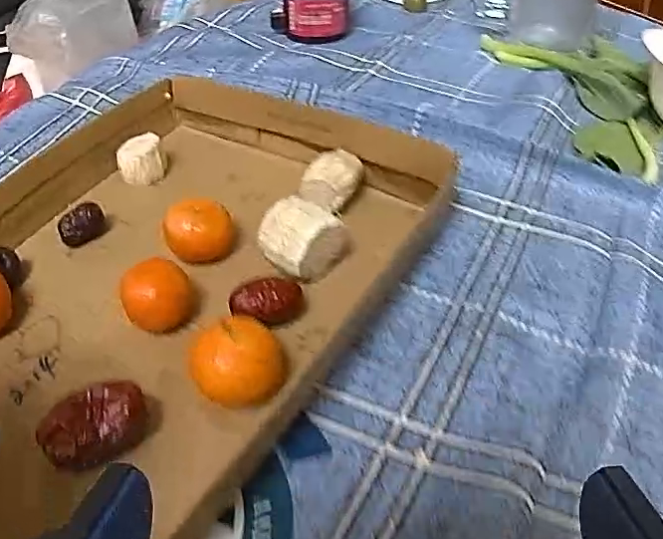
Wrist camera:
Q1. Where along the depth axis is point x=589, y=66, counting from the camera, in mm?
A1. It's about 447 millimeters away.

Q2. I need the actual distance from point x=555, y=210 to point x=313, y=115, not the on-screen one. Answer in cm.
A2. ~14.9 centimeters

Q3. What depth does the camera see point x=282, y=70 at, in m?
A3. Depth: 0.461 meters.

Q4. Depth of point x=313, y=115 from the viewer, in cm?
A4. It's roughly 33.9 centimeters from the lens.

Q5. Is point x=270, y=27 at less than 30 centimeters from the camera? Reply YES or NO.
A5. NO

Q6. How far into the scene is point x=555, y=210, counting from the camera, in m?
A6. It's 0.332 meters away.

